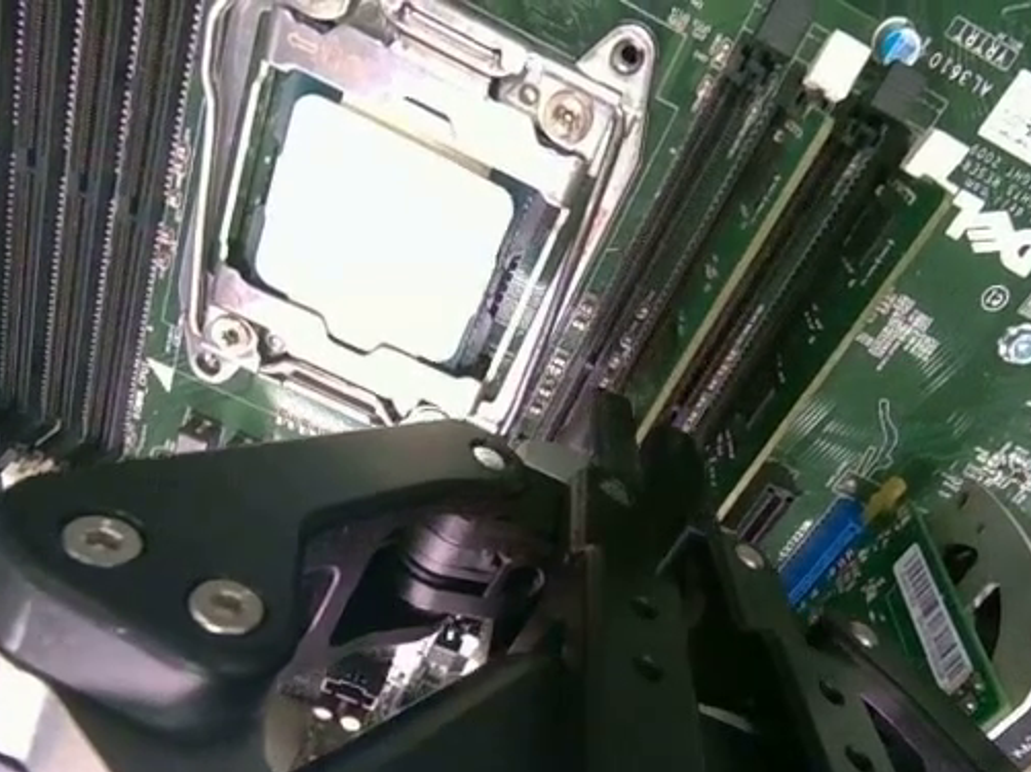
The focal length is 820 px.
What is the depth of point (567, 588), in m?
0.104
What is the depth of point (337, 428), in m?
0.186
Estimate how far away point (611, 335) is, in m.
0.166
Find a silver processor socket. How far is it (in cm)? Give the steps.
Pixel: (399, 226)
Opposite edges: (228, 160), (598, 246)
Size in the image = sqrt((598 - 228)^2 + (246 - 160)^2) = 380 px
True size: about 7.1 cm
Distance from the camera = focal length * true size / size in the image = 820 * 7.1 / 380 = 15.3 cm
